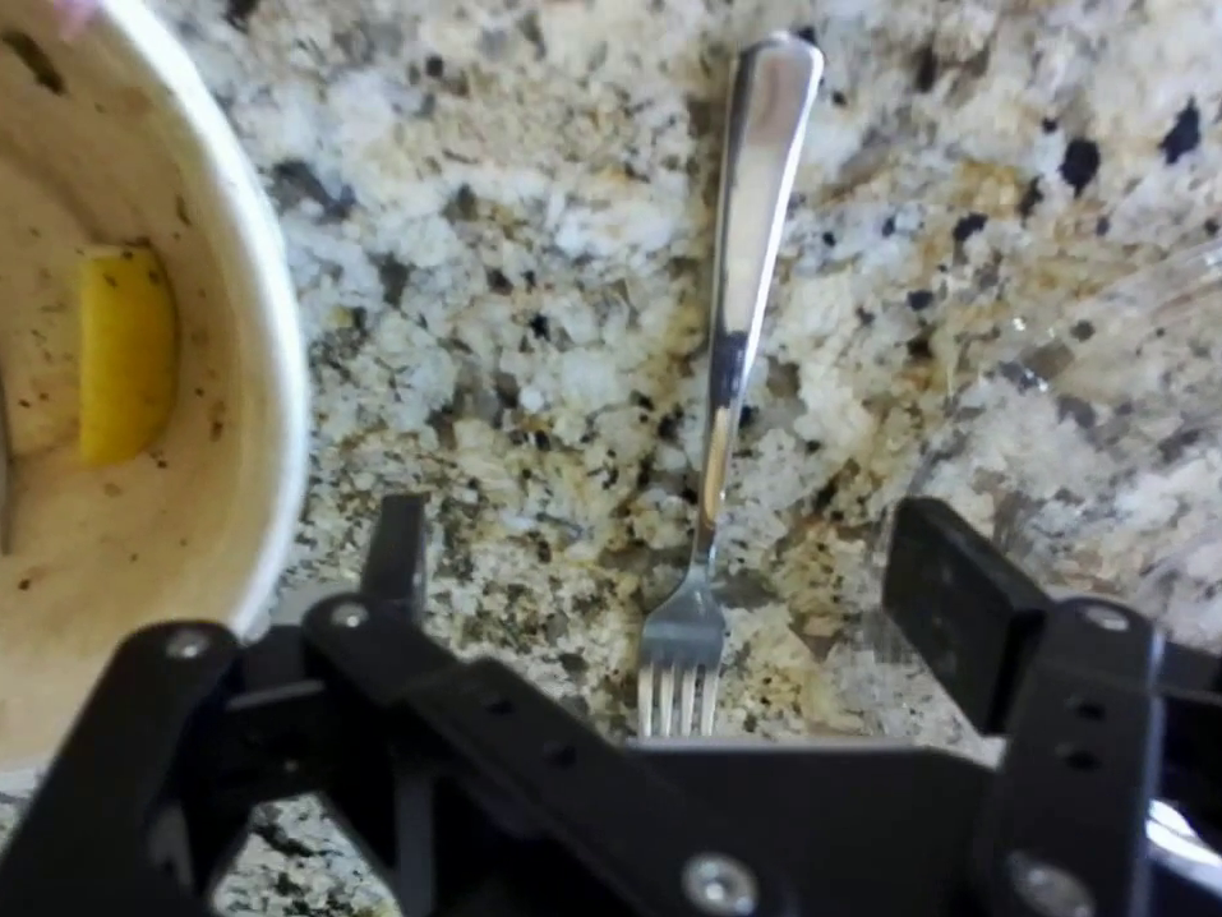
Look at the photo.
What does the lemon wedge at 124,359 measure lengthwise?
6cm.
Estimate the distance from the camera to the lemon wedge at 124,359.
23cm or so.
Is the lemon wedge at 124,359 small enough across to fit a 4.9cm opening?
yes
